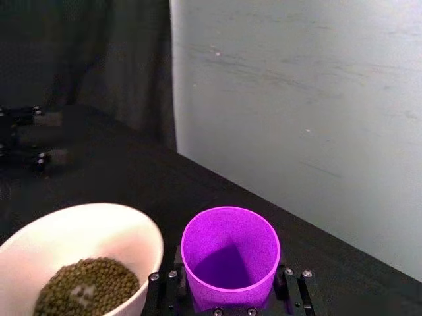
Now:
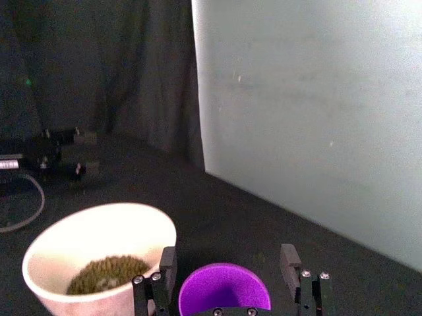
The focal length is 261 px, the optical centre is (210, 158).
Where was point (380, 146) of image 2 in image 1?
[353, 136]
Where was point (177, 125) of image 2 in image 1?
[148, 100]
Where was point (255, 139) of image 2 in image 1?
[230, 120]
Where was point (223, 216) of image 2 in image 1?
[204, 207]
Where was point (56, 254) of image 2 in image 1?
[20, 266]
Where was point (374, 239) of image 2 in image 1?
[339, 223]
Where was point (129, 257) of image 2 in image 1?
[106, 259]
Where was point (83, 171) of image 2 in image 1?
[48, 160]
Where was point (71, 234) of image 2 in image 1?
[38, 241]
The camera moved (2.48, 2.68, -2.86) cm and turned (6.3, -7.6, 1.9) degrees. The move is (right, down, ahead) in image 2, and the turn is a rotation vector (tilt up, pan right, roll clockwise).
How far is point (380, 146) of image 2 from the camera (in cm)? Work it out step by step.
In image 1: (353, 136)
Lens distortion: small
Corrected for the turn = (353, 136) rotated by (-6.3, 7.6, -1.9) degrees = (401, 158)
Shift in x = 401 - 380 = 21 px
Pixels from centre = 401 - 210 = 191 px
Depth = (focal length * move right - pixels from centre * move ahead) / shift = (261 * 2.48 - 191 * (-2.86)) / 21 = (647.28 - (-546.26)) / 21 = 1193.54 / 21 = 56.8 cm
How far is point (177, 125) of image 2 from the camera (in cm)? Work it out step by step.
In image 1: (148, 100)
Lens distortion: small
Corrected for the turn = (148, 100) rotated by (-6.3, 7.6, -1.9) degrees = (183, 132)
Shift in y = 132 - 125 = 7 px, too small to triangulate
Estimated depth ~ 92.0 cm
